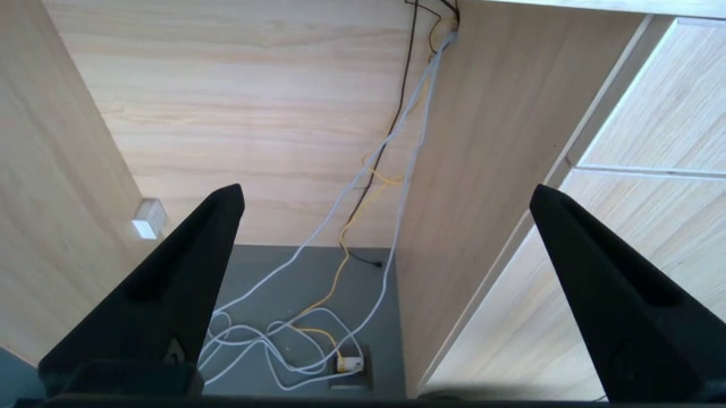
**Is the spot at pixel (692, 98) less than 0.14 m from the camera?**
no

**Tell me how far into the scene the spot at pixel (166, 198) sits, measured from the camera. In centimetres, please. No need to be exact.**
106

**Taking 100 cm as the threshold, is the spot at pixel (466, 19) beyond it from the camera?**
no

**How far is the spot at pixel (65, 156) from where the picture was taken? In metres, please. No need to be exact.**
0.76

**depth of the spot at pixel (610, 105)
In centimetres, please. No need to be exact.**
29

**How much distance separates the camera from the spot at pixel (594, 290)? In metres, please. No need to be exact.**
0.10

